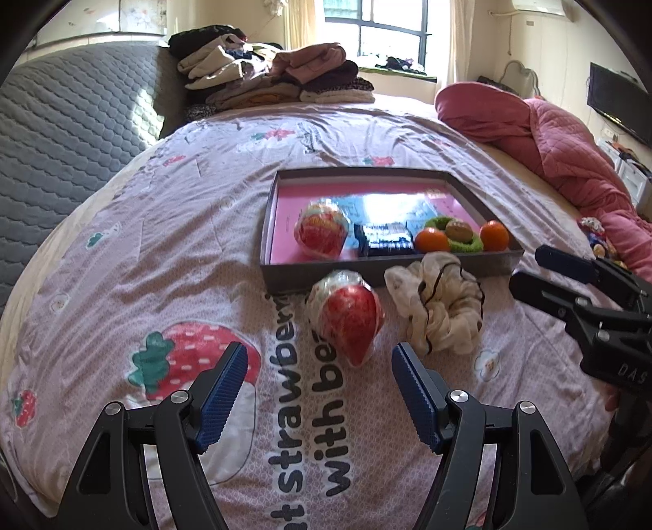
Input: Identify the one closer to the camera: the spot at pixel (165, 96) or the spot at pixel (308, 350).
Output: Of the spot at pixel (308, 350) and the spot at pixel (165, 96), the one nearer the lens is the spot at pixel (308, 350).
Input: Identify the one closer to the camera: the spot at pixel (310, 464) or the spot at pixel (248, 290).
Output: Of the spot at pixel (248, 290) and the spot at pixel (310, 464), the one nearer the lens is the spot at pixel (310, 464).
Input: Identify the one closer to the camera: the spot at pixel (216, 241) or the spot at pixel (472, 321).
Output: Of the spot at pixel (472, 321) and the spot at pixel (216, 241), the one nearer the lens is the spot at pixel (472, 321).
